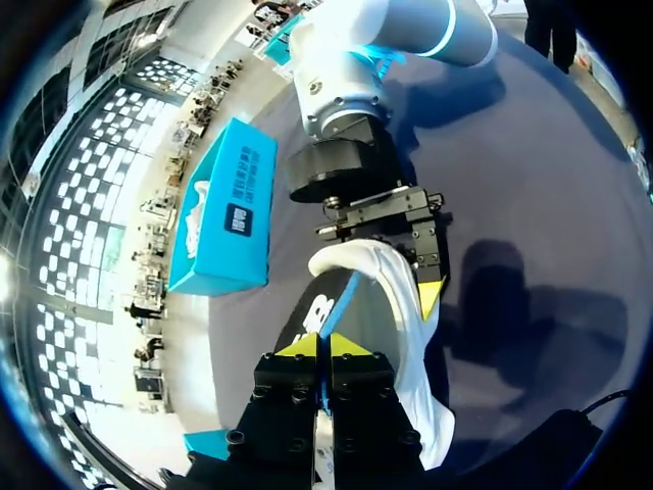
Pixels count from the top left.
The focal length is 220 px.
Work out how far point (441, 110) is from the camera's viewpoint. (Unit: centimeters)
approximately 22.1cm
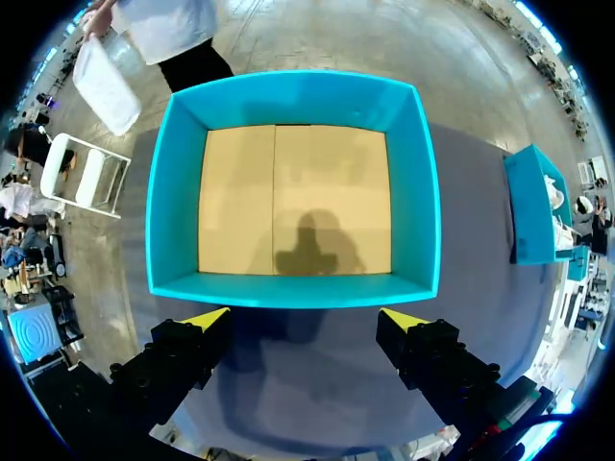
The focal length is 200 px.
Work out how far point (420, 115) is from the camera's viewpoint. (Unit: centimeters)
approximately 20.8cm
